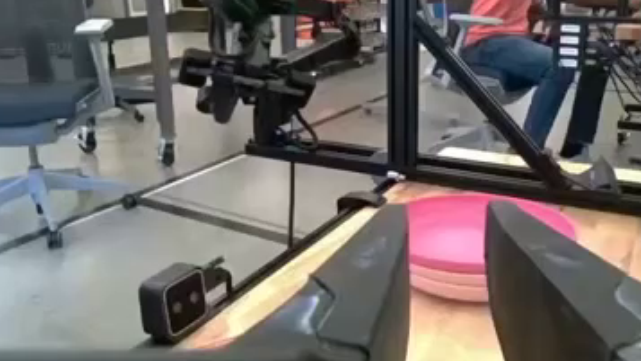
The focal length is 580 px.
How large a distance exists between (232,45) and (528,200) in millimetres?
471

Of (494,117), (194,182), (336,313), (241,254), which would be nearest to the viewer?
(336,313)

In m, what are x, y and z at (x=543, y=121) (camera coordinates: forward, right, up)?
(2.366, 0.945, 0.250)

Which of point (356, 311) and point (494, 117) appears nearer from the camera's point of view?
point (356, 311)

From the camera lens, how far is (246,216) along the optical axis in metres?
2.60

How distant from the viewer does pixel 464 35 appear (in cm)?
261.6

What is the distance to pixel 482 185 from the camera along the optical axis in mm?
789

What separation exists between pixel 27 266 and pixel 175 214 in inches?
24.14

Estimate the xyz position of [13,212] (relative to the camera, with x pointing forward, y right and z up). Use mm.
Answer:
(2793, -1367, -137)

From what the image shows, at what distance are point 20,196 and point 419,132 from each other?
2627mm

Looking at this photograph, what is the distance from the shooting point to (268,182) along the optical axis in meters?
3.02

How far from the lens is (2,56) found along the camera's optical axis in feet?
8.43

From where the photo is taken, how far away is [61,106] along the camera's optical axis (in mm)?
2328

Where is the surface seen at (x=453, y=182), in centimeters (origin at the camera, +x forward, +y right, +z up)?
(80.9, 18.9, -0.2)

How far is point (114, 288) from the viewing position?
82.10 inches

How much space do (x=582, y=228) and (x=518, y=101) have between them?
2.04m

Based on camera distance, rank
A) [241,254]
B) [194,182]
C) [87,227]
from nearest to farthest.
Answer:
[241,254]
[87,227]
[194,182]

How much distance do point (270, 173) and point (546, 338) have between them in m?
3.08

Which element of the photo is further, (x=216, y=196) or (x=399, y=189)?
(x=216, y=196)

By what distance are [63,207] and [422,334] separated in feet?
8.65

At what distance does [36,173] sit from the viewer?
2.69 meters

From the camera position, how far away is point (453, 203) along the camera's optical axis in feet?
2.10

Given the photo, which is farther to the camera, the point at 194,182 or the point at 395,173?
the point at 194,182
